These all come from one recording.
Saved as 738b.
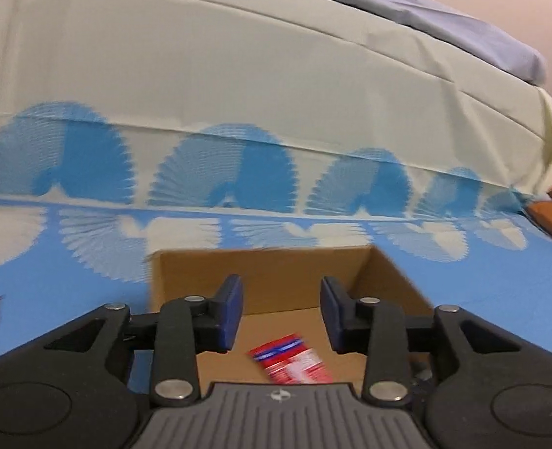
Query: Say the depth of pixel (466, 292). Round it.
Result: Around 0.61 metres
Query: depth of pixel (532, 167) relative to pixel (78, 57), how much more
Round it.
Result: Around 0.53 metres
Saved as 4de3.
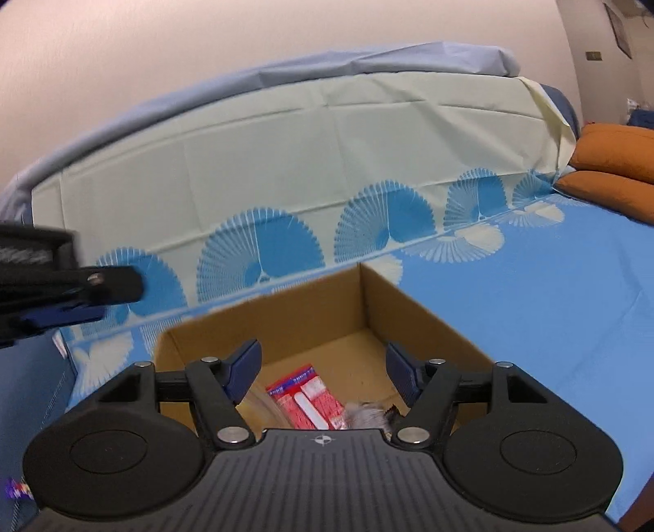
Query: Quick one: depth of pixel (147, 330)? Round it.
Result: Around 0.55 metres
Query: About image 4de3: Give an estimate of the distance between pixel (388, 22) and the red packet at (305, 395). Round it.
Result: Around 0.98 metres
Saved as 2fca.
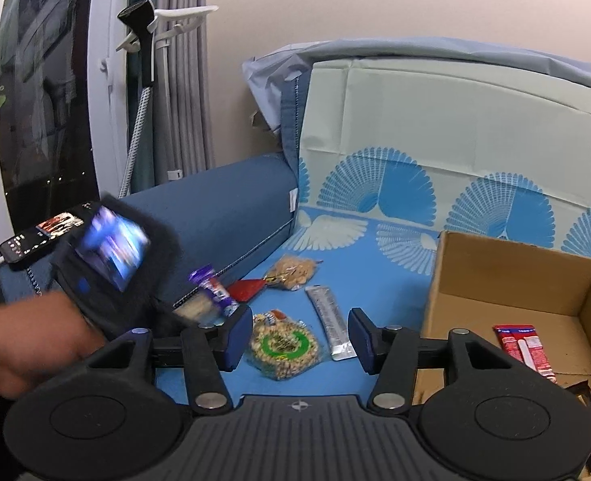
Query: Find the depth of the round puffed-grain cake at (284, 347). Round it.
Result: Around 0.33 metres
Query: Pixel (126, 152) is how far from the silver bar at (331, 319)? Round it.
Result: Around 0.95 metres
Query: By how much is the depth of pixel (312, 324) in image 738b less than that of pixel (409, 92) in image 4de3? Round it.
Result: 0.18 metres
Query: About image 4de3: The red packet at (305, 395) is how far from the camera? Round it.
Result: Around 0.32 metres
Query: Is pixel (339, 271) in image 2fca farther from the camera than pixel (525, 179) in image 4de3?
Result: No
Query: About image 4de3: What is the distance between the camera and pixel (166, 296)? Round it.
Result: Around 0.56 metres
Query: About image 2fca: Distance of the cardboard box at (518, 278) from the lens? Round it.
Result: Around 0.34 metres
